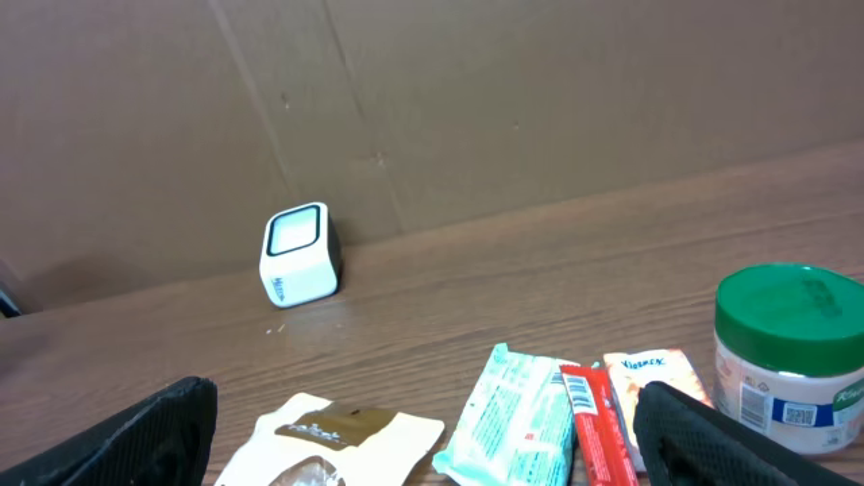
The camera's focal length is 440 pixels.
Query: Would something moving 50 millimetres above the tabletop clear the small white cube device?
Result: no
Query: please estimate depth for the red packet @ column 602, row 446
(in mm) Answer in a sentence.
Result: That's 249 millimetres.
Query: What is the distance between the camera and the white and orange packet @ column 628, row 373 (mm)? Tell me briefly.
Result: 285 millimetres.
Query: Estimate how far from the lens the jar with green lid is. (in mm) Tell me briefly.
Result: Depth: 207 millimetres.
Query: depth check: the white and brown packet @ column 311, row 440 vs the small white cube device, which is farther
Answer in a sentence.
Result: My answer is the small white cube device.
